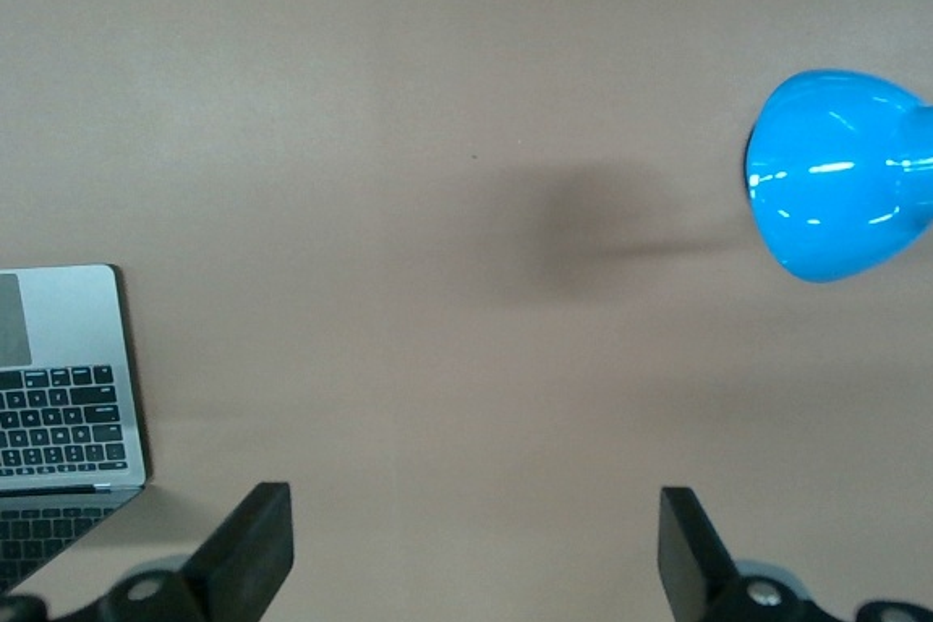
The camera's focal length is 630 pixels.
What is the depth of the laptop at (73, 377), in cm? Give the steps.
True size ≈ 23.1 cm
Opposite edges: (73, 266), (73, 541)
Size in the image = 541 − 266 = 275 px
Depth = focal length × true size / size in the image = 630 × 23.1 / 275 = 52.9 cm
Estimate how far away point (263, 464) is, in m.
0.589
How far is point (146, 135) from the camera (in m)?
0.544
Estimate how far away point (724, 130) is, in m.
0.555
